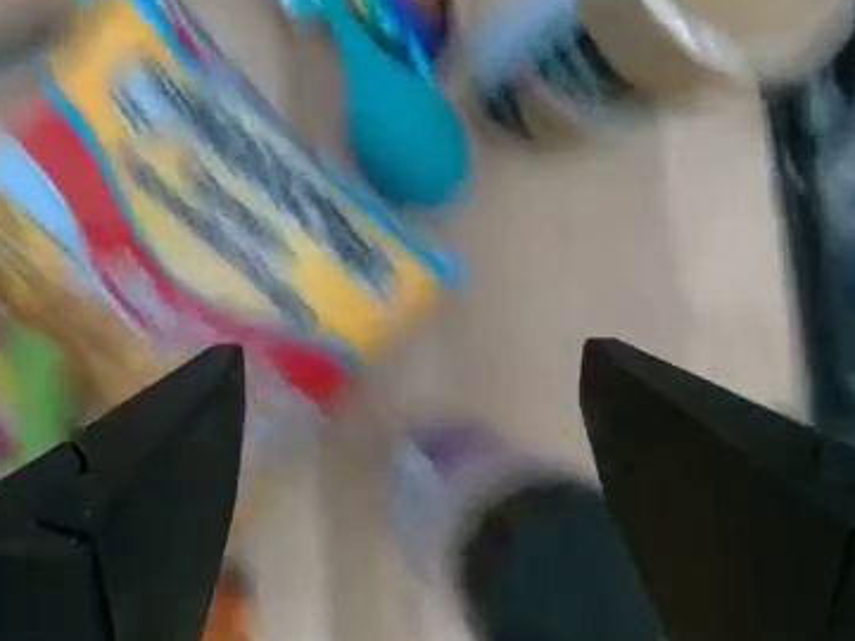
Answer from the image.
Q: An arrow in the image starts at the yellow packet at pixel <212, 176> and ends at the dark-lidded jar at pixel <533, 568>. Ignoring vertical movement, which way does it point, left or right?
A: right
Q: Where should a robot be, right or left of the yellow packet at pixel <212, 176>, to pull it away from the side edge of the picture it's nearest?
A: right
